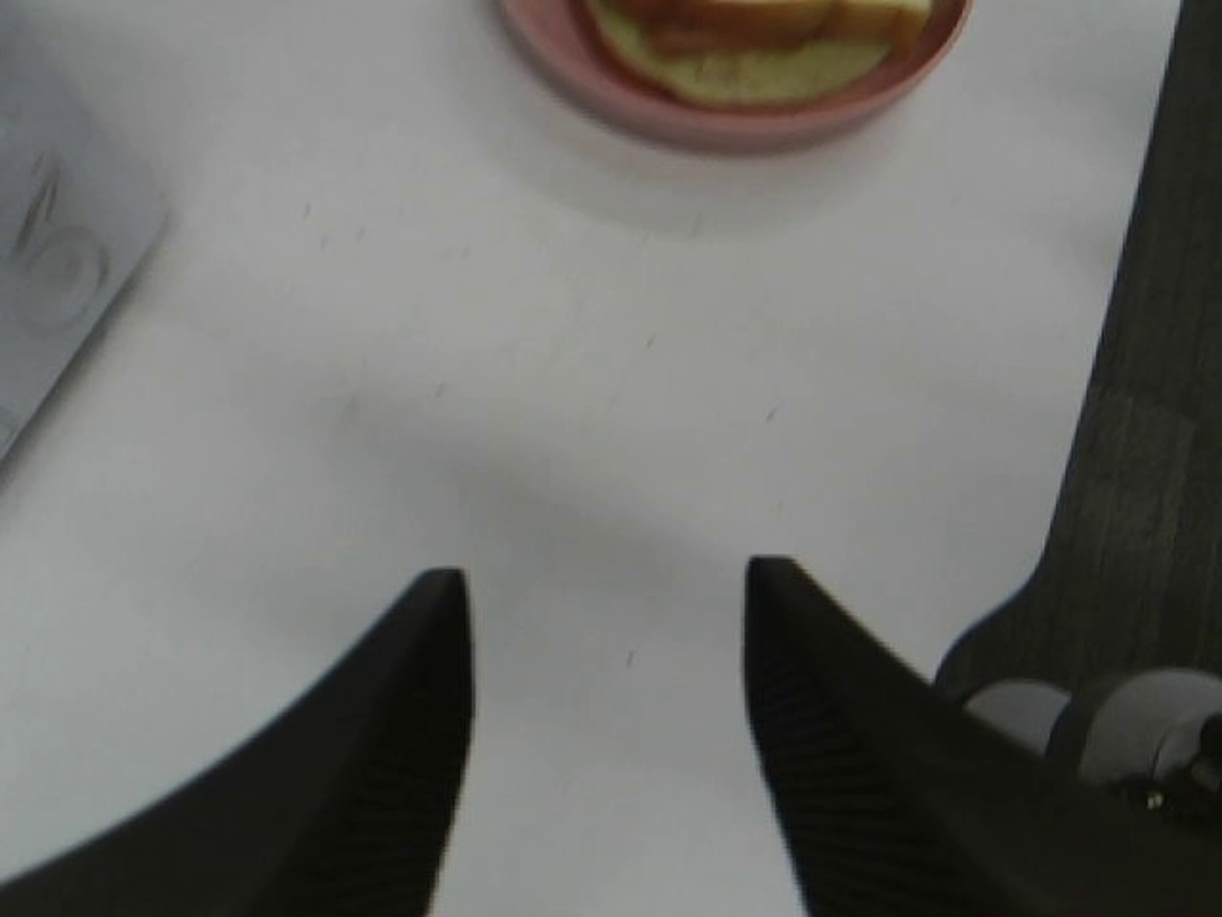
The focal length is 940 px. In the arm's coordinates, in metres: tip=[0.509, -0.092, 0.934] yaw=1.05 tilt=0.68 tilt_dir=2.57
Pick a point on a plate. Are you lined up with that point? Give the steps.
Plate: pixel (736, 115)
Where the gripper would land if lowered vertically: (566, 704)
Offset right in the picture ≈ 0.061 m
Offset up in the picture ≈ 0.221 m
Picture right, in the arm's axes = (cos(yaw), sin(yaw)) = (cos(1.05), sin(1.05)) = (0.498, 0.867)
Picture up, in the arm's axes = (-sin(yaw), cos(yaw)) = (-0.867, 0.498)
Move = offset right · picture right + offset up · picture up = 0.061 · (0.498, 0.867) + 0.221 · (-0.867, 0.498) = (-0.161, 0.163) m
Goal = tip + move = (0.509, -0.092) + (-0.161, 0.163) = (0.348, 0.071) m
Distance to move = √((-0.161)² + 0.163²) = 0.229 m
Lined up (within 0.02 m)? 0.229 ≥ 0.02, so no
